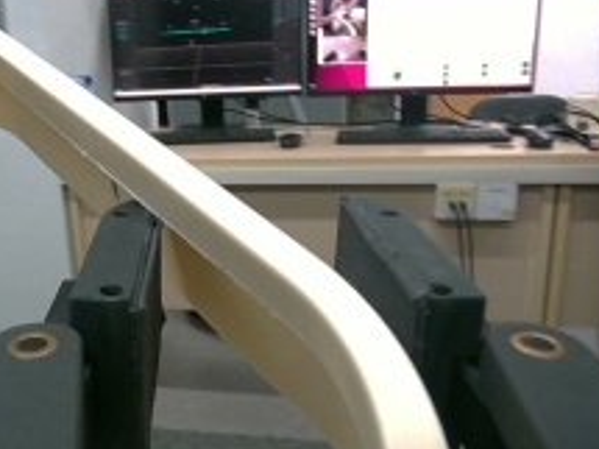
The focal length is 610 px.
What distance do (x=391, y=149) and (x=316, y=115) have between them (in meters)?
0.783

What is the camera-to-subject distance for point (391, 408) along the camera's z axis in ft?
0.237

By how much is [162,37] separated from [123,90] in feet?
0.677

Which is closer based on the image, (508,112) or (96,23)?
(96,23)

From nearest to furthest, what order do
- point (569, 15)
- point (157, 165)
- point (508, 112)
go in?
point (157, 165) → point (508, 112) → point (569, 15)

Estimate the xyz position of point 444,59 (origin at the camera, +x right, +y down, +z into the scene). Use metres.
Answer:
(0.377, -0.440, 1.681)

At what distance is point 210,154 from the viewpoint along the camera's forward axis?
1.547 metres

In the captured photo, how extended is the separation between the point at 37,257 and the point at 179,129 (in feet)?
1.946

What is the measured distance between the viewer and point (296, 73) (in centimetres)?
175.6

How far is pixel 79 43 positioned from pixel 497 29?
1.104 metres

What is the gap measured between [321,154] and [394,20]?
1.512 ft

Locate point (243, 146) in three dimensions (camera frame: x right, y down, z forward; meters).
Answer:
(-0.155, -0.213, 1.645)

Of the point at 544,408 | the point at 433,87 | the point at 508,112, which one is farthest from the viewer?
the point at 508,112

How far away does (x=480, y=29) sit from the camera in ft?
5.394

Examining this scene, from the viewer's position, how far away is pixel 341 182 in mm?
1445

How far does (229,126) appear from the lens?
1895 mm

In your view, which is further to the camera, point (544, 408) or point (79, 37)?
point (79, 37)

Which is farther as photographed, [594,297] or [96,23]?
[96,23]

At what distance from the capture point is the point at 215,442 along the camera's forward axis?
1576 mm

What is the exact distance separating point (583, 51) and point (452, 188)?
1.306m

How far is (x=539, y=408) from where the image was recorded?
0.067 meters

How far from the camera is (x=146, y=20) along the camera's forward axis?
1.762 m

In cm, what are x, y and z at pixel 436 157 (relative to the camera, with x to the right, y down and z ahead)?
(30.2, -15.3, 143.9)
